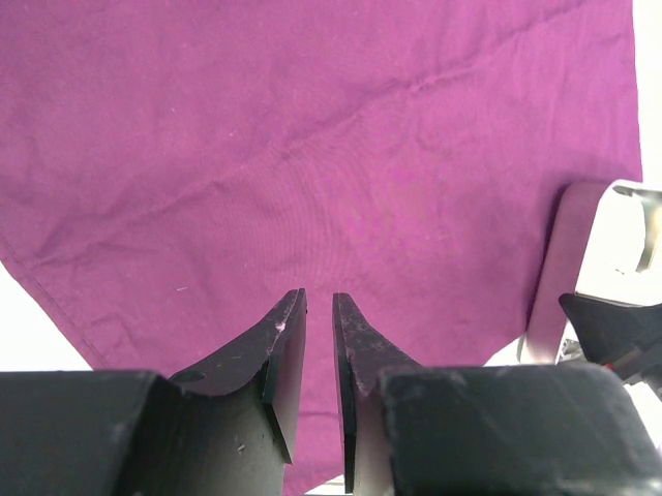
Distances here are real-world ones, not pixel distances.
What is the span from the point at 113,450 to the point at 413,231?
34.9cm

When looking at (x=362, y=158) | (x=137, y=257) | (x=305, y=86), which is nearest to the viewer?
(x=137, y=257)

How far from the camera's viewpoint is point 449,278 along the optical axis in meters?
0.398

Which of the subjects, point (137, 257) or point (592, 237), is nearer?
point (137, 257)

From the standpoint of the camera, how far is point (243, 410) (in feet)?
0.181

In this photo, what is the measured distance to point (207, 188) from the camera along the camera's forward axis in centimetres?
28.3

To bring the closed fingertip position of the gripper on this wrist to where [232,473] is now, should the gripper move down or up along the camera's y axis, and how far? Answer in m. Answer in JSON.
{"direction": "down", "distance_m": 0.016}

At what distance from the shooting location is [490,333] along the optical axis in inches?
17.48

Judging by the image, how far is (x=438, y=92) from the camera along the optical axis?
344mm

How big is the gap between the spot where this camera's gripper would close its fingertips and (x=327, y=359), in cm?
22.5

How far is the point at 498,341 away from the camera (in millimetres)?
453

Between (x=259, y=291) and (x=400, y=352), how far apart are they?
9.50 inches

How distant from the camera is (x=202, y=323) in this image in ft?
1.000

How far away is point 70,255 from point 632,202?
54.2 centimetres

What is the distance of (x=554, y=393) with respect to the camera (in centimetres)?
3.3

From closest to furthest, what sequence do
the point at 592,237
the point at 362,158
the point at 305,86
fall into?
the point at 305,86, the point at 362,158, the point at 592,237

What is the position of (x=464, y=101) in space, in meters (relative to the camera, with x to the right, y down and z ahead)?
(0.116, -0.135, 0.357)

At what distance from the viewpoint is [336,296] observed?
0.444ft

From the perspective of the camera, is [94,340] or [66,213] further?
[94,340]

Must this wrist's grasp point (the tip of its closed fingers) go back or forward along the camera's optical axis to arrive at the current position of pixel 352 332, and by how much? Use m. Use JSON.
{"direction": "back", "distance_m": 0.050}

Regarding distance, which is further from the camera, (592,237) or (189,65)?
(592,237)

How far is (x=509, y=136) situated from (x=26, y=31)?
0.379 metres

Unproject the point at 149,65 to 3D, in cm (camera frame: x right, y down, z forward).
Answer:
(-11.6, -11.8, 25.1)

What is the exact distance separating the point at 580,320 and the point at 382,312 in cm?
19.4

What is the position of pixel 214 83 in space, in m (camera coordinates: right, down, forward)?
(-0.080, -0.114, 0.269)

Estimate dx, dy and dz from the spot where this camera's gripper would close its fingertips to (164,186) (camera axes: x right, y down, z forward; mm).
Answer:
(-108, -62, 122)

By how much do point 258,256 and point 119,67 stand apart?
0.152 meters
